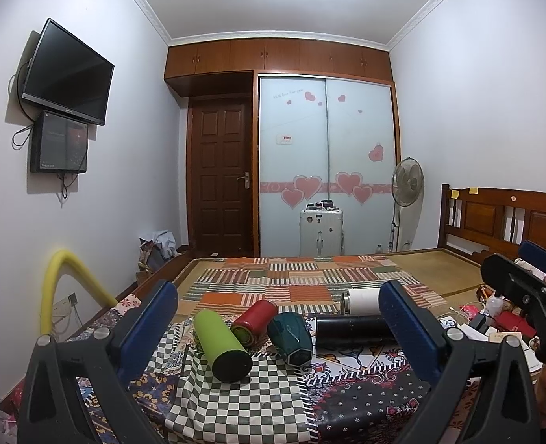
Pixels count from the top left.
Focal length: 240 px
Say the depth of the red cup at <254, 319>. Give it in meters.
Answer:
Close to 0.43 m.
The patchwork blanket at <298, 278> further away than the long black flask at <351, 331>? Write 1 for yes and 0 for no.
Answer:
1
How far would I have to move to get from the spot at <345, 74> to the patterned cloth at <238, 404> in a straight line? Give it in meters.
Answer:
That's roughly 2.72 m.
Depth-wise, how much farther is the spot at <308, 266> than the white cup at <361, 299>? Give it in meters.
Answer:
Roughly 0.97 m.
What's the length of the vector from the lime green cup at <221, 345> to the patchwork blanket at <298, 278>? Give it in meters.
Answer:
Somewhere around 0.94 m.
